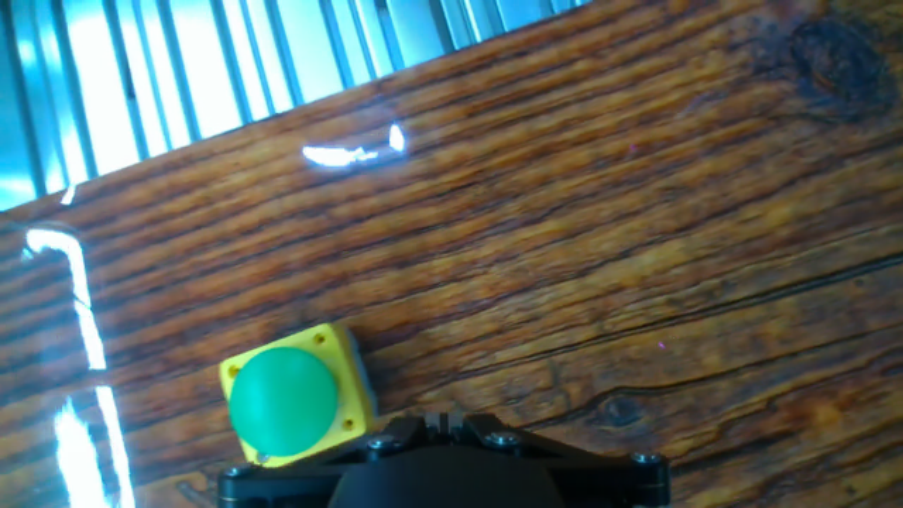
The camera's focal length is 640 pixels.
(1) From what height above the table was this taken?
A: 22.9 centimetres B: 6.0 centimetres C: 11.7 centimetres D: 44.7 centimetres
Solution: D
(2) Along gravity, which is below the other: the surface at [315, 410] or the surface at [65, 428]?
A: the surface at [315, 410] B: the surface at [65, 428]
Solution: B
